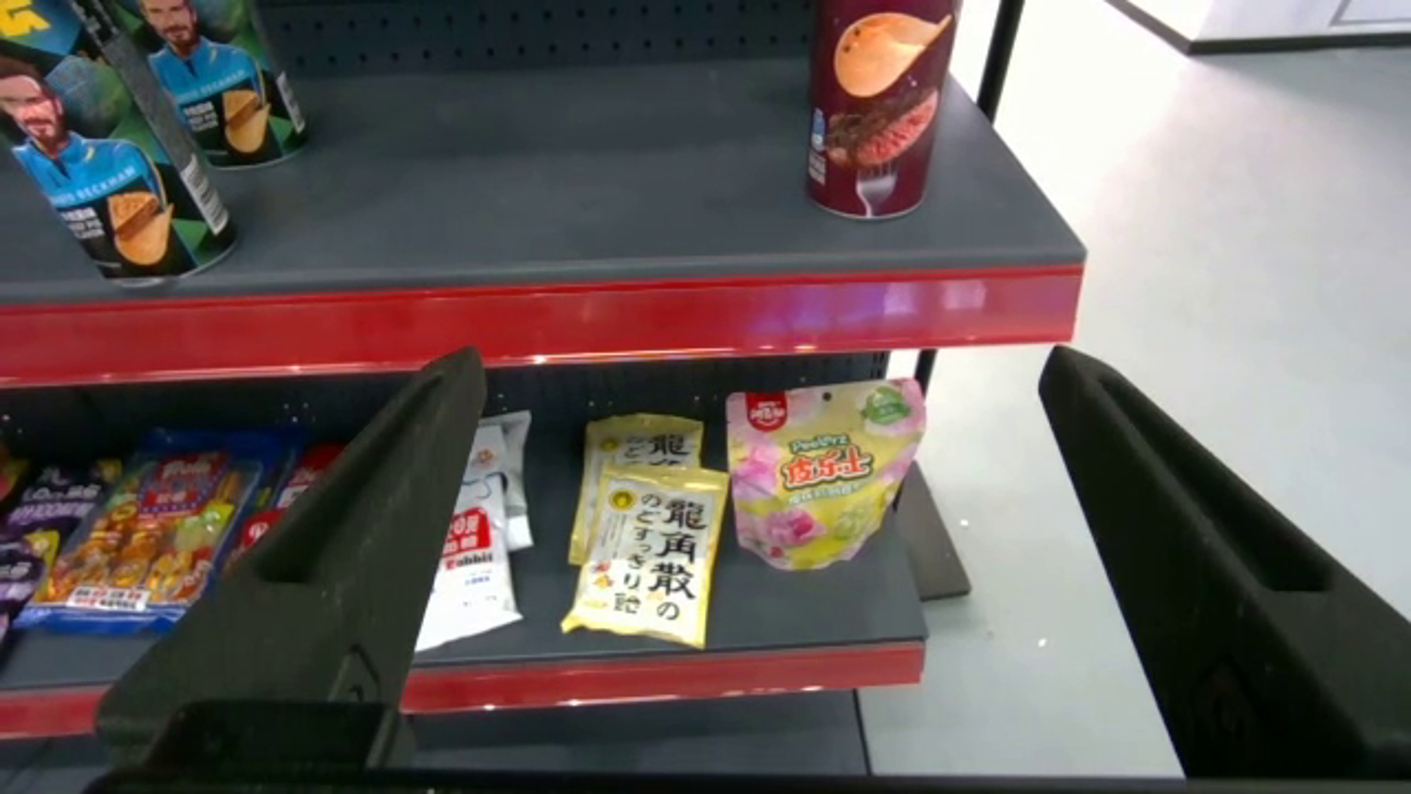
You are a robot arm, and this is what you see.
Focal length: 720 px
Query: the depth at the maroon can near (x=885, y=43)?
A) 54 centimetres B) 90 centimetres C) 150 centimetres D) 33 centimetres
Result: D
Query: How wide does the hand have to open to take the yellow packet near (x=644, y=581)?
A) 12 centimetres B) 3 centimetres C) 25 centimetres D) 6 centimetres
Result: A
